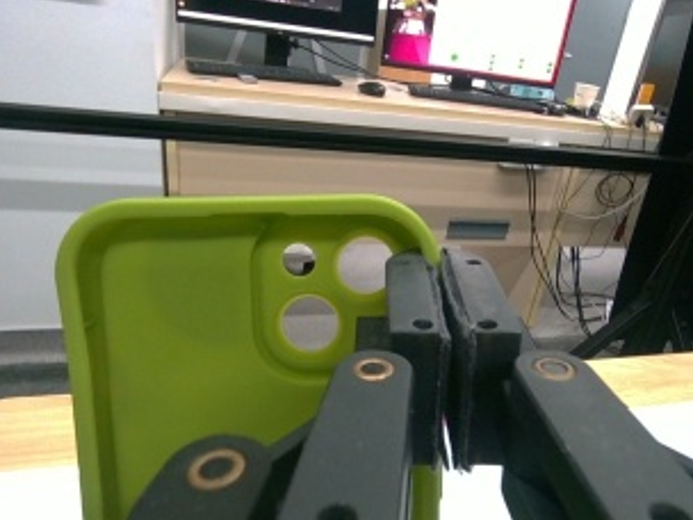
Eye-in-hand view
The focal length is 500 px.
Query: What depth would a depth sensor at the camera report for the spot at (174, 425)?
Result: 12.5 cm
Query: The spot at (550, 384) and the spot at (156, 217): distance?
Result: 8.7 cm
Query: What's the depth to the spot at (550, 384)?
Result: 6.6 cm
